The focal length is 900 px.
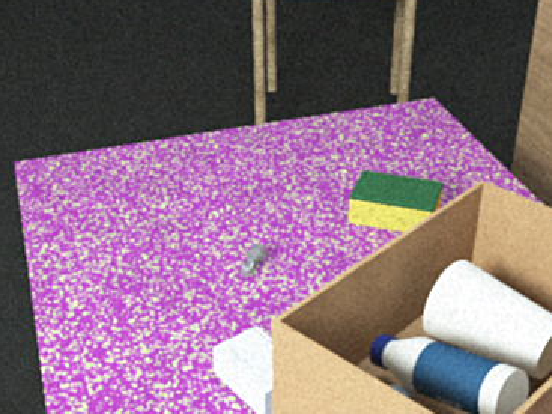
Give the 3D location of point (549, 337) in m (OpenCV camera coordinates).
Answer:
(0.237, 0.113, 0.773)

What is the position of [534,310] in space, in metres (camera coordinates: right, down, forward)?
(0.229, 0.092, 0.794)

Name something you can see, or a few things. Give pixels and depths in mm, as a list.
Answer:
- bottle [453, 377]: 715 mm
- sponge [393, 200]: 1017 mm
- cup [494, 321]: 795 mm

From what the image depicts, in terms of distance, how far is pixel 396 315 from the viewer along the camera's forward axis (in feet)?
2.817

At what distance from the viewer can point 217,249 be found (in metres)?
1.008

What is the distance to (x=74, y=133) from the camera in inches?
102.62

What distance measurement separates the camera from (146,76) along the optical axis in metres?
2.938

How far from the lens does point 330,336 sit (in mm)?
781

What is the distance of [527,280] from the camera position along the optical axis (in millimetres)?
897

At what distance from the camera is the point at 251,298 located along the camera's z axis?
0.931 meters

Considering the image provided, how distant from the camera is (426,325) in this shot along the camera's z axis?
0.839 m
